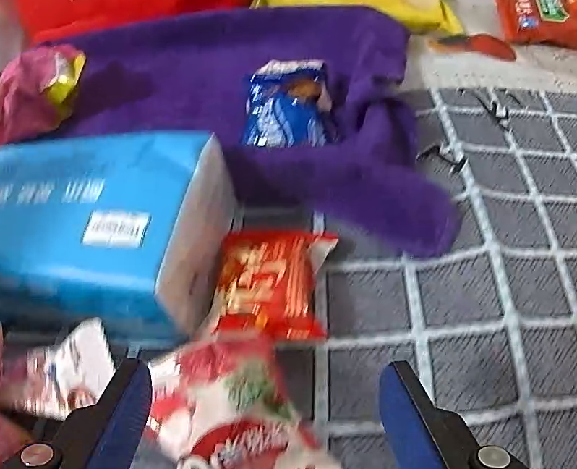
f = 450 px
(1) camera-to-spot at (92, 185) minus camera-to-spot at (128, 274)?
Solution: The offset in depth of the spot at (92, 185) relative to the spot at (128, 274) is 2.7 cm.
(2) Estimate depth: the spot at (405, 136).
Solution: The camera sees the spot at (405, 136) at a depth of 23.0 cm.
(3) What is the distance between the spot at (350, 400) and the spot at (128, 274), measured point to point?
Solution: From the spot at (350, 400) to the spot at (128, 274) it is 9.7 cm.
